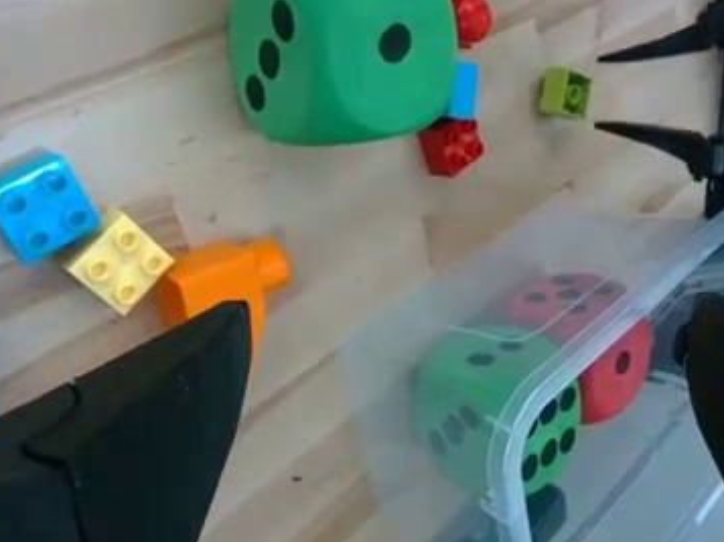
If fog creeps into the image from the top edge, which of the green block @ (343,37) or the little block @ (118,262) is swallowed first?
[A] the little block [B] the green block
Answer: [B]
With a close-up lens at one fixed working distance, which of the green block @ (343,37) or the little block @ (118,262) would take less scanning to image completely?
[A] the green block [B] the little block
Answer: [B]
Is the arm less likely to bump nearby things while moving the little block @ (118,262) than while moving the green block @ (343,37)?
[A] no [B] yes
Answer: [B]
